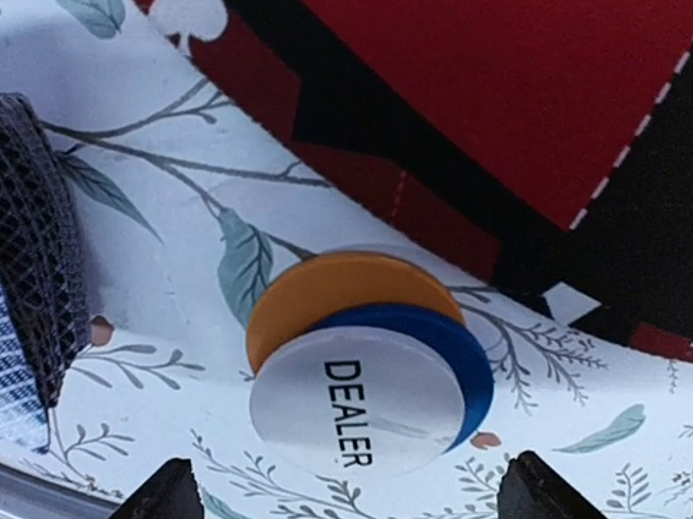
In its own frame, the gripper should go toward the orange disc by 2 millimeters to the left and 37 millimeters up.
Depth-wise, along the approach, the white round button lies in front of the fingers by 11 millimeters.
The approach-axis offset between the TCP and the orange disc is 21 millimeters.
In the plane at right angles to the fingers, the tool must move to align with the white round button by 1 millimeter to the right and 14 millimeters up.
